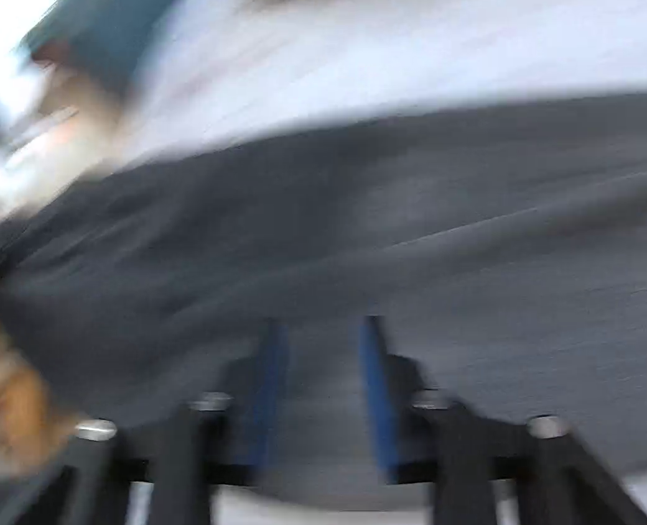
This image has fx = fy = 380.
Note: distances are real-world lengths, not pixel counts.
As the crow flies, point (251, 500) to point (519, 207) is 26.3 cm.
In the comparison between point (443, 365) and point (302, 143), the closer to the camera is point (443, 365).
In camera coordinates, point (508, 121) has a depth of 21.6 cm.
Along the camera's viewing axis, point (204, 452) is 6.8 cm out.
The depth of point (519, 207) is 20.9 cm.
Looking through the camera, point (251, 500) is about 23.1 cm away.
